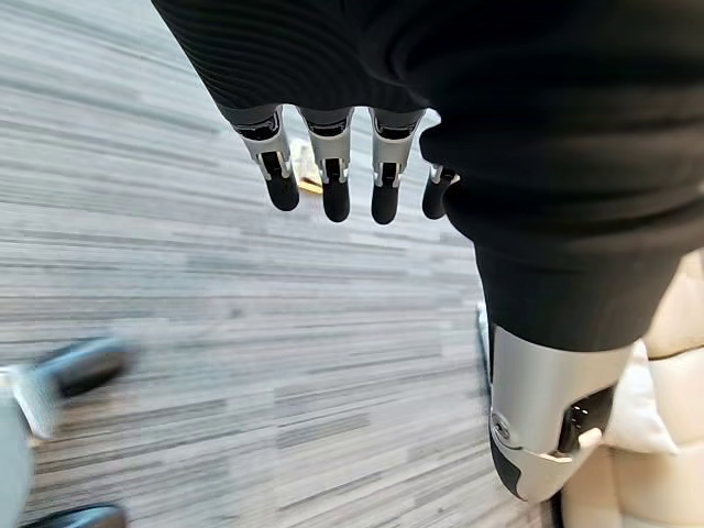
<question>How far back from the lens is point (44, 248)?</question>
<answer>about 52.1 cm</answer>
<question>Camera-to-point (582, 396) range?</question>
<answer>about 6.2 cm</answer>
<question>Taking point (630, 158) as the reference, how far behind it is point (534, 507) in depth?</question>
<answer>about 98.9 cm</answer>
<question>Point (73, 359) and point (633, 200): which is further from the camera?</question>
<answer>point (73, 359)</answer>
